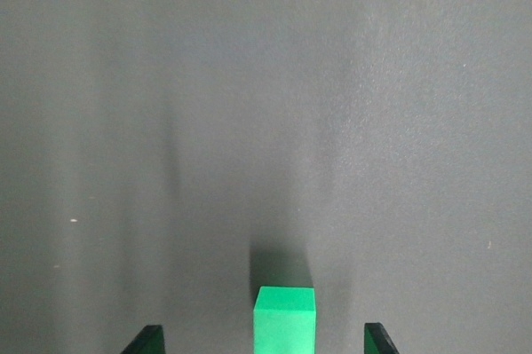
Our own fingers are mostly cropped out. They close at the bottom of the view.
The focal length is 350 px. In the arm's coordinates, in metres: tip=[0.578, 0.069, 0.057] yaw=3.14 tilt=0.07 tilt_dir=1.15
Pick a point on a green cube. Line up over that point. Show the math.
Green cube: at (284, 327)
Spot straight below the gripper: (270, 318)
Offset right in the image ≈ 0.008 m
Offset up in the image ≈ -0.006 m
Image right, in the arm's axes = (cos(yaw), sin(yaw)) = (cos(3.14), sin(3.14)) = (-1.000, 0.002)
Image up, in the arm's axes = (-sin(yaw), cos(yaw)) = (-0.002, -1.000)
Move = offset right × image right + offset up × image up = 0.008 × (-1.000, 0.002) + (-0.006) × (-0.002, -1.000) = (-0.008, 0.006) m
Goal = tip + move = (0.578, 0.069) + (-0.008, 0.006) = (0.570, 0.075) m
Distance to move = √((-0.008)² + 0.006²) = 0.010 m
Already lined up (within 0.02 m)? 0.010 < 0.02, so yes
